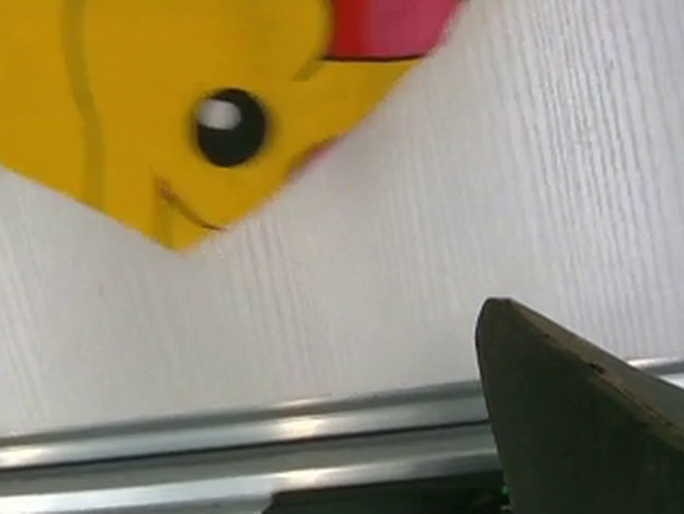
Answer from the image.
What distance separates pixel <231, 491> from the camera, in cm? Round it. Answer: 36
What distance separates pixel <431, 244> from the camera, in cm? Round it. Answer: 32
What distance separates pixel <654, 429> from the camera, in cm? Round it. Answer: 9
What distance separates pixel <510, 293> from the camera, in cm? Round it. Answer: 32
